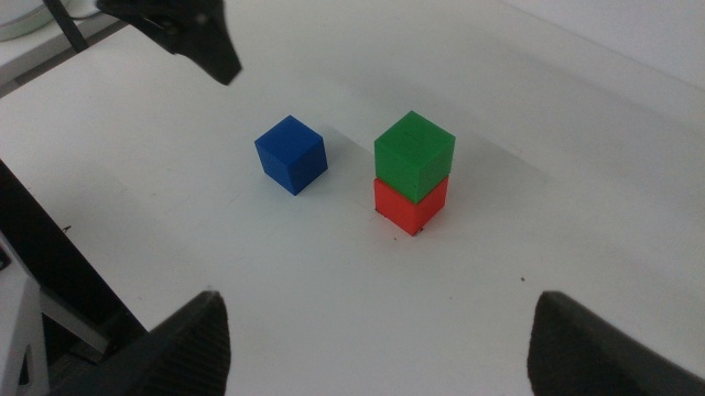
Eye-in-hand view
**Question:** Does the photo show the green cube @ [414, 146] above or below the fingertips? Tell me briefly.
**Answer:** The green cube @ [414, 146] appears above the fingertips in the photo.

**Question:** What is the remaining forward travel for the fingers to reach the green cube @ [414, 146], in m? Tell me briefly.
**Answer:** Roughly 0.299 m ahead of the tips.

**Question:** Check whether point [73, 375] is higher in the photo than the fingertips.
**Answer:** No.

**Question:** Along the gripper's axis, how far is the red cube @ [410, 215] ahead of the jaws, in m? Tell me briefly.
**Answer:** 0.323 m along the approach axis.

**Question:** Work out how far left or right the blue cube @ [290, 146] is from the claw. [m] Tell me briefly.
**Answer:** Should be 0.070 m left.

